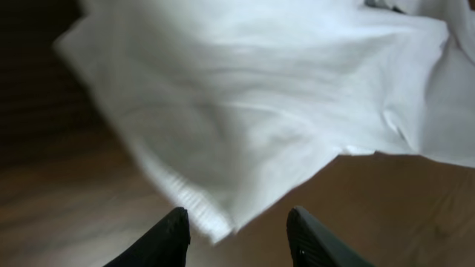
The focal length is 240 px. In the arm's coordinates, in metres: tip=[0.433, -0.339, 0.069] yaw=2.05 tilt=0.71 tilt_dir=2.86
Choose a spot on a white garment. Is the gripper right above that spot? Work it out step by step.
White garment: at (246, 87)
Where the gripper would land: (179, 187)
Gap right in the image: about 0.035 m
Gap up in the image: about 0.066 m
Image right, in the arm's axes = (cos(yaw), sin(yaw)) = (cos(2.05), sin(2.05)) = (-0.461, 0.887)
Image up, in the arm's axes = (-sin(yaw), cos(yaw)) = (-0.887, -0.461)
Move = gap right * image right + gap up * image up = 0.035 * (-0.461, 0.887) + 0.066 * (-0.887, -0.461) = (-0.075, 0.001) m
Goal = tip + move = (0.433, -0.339) + (-0.075, 0.001) = (0.358, -0.338) m
Distance to move = sqrt((-0.075)^2 + 0.001^2) = 0.075 m
Lined up (within 0.02 m)? 0.075 >= 0.02, so no
